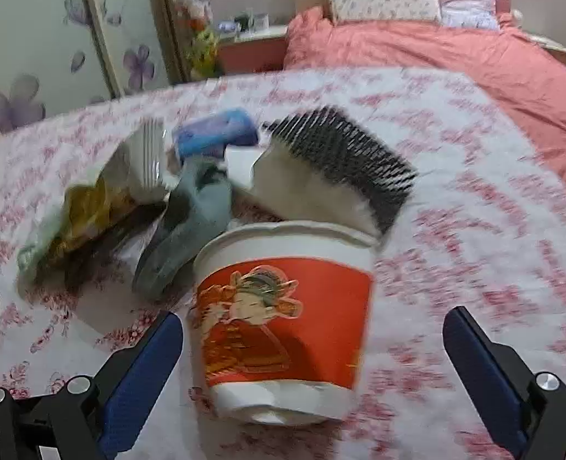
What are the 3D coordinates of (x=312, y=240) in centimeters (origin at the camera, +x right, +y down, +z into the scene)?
(1.3, 0.4, 14.6)

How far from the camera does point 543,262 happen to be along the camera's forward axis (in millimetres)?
167

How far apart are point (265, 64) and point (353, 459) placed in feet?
6.622

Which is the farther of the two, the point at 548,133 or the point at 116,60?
the point at 116,60

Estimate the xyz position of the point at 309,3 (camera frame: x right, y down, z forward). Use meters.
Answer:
(0.134, -1.382, 1.741)

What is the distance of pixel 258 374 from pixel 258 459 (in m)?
0.049

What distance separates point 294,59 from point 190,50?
39.68 inches

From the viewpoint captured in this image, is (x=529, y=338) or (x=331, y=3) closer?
(x=529, y=338)

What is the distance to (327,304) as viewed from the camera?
0.126 metres

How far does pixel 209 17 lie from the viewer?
180.9cm

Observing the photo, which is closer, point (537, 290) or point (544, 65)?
point (537, 290)

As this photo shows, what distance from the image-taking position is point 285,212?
212 mm

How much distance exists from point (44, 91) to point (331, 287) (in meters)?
1.389

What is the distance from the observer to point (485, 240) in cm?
18.8

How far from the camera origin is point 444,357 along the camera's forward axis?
0.468ft

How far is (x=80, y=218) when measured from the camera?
0.193 m

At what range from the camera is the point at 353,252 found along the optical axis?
0.468ft

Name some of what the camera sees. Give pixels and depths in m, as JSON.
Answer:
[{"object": "floral table", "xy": [475, 247], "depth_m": 0.186}, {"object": "red cover", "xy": [508, 82], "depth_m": 0.993}, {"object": "grey sock", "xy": [192, 225], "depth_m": 0.183}, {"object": "blue packet", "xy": [216, 132], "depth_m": 0.282}, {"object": "black-dotted white pouch", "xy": [338, 175], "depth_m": 0.185}, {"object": "yellow wrapper", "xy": [90, 214], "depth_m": 0.188}]
